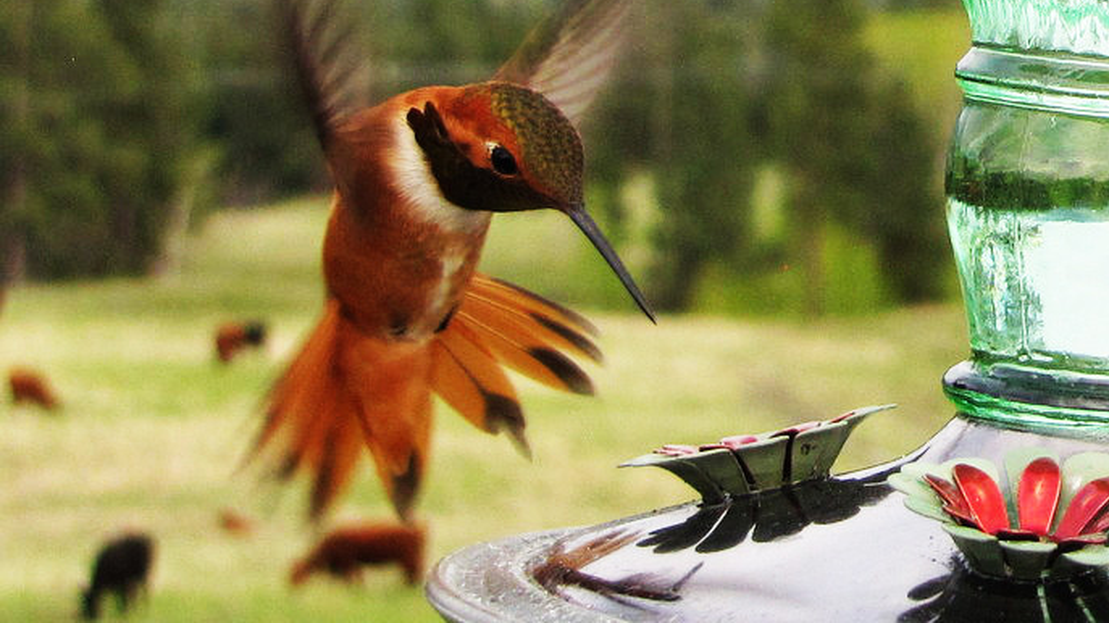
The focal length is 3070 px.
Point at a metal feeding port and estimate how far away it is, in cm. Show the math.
Pixel: (759, 457)
Edge pixels: (623, 464), (891, 405)
Span in pixels = √((891 − 623)² + (464 − 405)²) = 274 px
True span ≈ 3.3 cm
Distance = focal length × true span ÷ span in pixels = 3070 × 3.3 ÷ 274 = 37.0 cm
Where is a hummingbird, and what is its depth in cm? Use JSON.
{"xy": [441, 228], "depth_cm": 43.3}
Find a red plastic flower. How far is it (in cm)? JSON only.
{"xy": [1040, 512], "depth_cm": 33.2}
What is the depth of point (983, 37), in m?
0.361
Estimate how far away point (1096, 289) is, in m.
0.348
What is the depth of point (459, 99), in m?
0.418
